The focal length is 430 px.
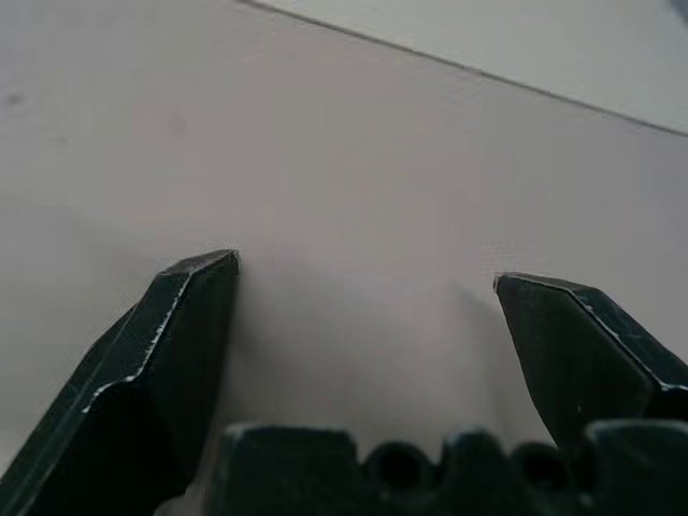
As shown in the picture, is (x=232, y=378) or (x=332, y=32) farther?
(x=332, y=32)

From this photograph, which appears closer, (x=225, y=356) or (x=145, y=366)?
(x=145, y=366)

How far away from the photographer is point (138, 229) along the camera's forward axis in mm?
100

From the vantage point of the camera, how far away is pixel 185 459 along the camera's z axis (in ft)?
0.217

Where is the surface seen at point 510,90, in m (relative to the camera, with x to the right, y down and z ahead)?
(0.072, -0.069, 0.176)

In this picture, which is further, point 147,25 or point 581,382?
point 147,25

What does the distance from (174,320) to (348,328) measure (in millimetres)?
49

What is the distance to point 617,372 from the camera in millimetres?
64

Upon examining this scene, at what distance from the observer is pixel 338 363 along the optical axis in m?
0.100

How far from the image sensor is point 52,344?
0.267 ft

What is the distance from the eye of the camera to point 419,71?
6.36 inches

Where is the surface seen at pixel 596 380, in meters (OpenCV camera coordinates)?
(0.042, 0.020, 0.068)

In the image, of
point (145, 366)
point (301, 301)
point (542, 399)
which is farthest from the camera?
point (301, 301)

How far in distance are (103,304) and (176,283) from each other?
28 millimetres

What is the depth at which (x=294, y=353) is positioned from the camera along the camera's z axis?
0.321ft

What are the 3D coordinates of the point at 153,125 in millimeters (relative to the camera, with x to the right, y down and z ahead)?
(-51, -36, 116)

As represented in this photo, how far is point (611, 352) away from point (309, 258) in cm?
7.0

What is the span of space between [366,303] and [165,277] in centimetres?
5.3

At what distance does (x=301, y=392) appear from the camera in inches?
3.70

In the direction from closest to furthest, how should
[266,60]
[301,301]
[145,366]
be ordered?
1. [145,366]
2. [301,301]
3. [266,60]

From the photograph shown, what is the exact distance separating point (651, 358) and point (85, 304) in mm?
102

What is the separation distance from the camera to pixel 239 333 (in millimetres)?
96

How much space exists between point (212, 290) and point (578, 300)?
0.066m
